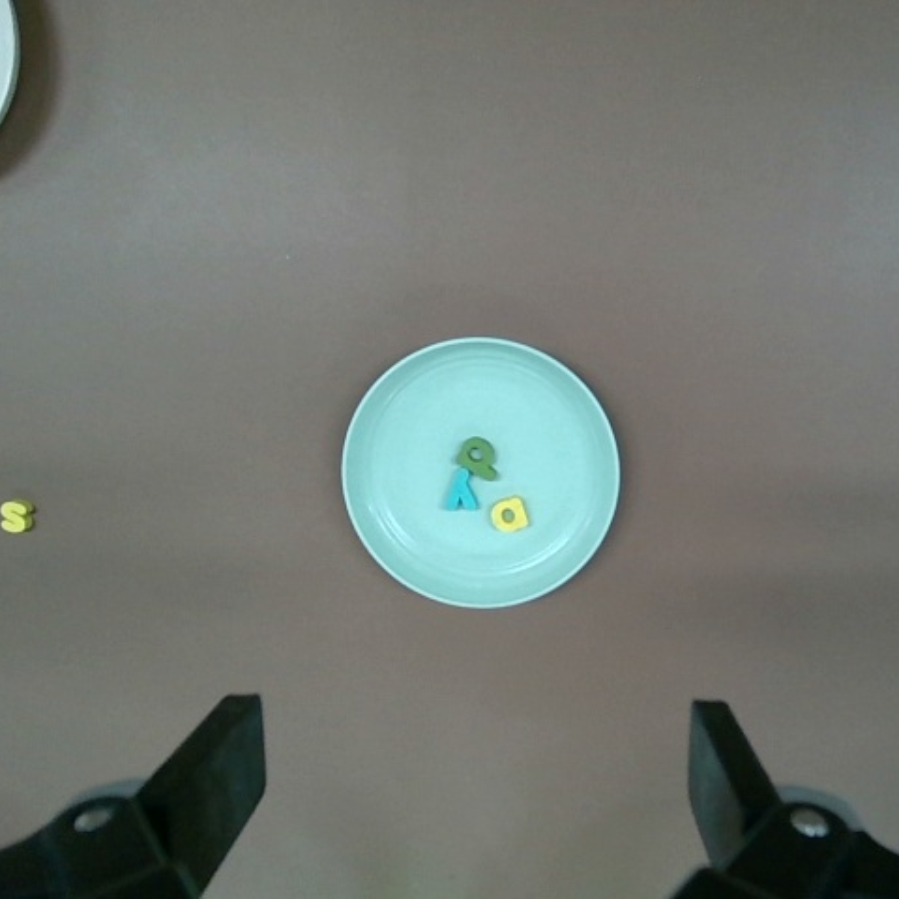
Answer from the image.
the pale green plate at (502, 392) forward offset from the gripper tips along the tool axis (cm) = 37.2
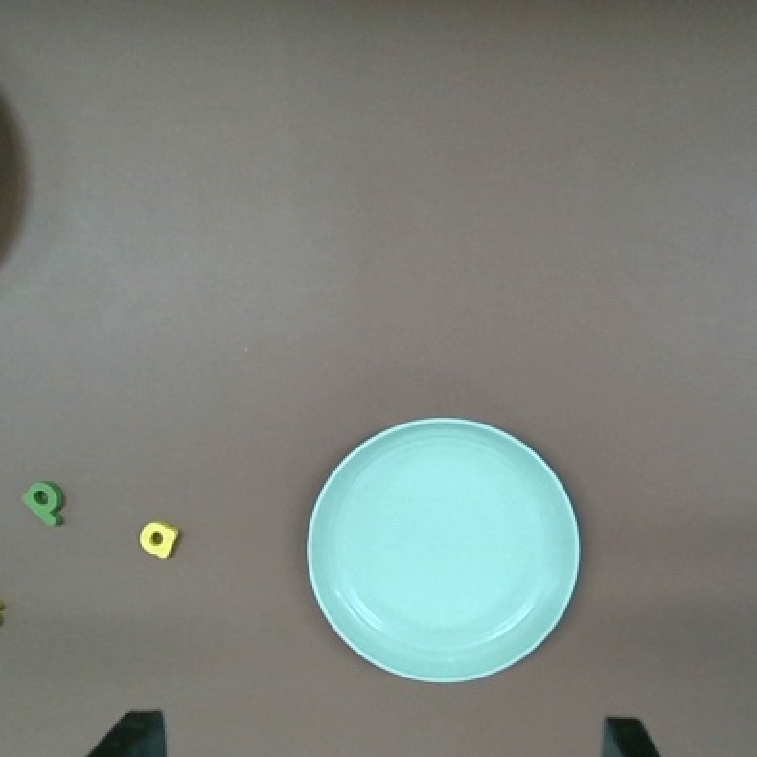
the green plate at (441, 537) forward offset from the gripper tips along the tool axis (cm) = 39.5
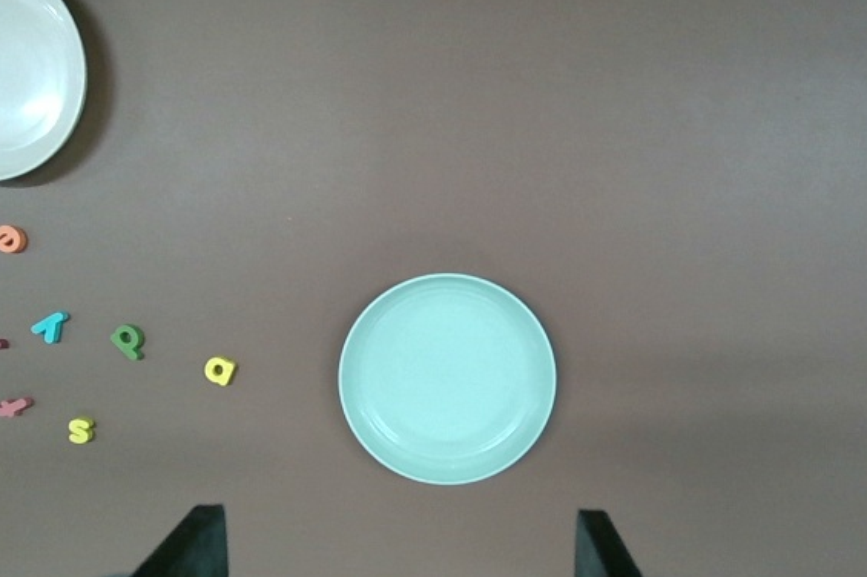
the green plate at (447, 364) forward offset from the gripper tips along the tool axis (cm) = 39.5
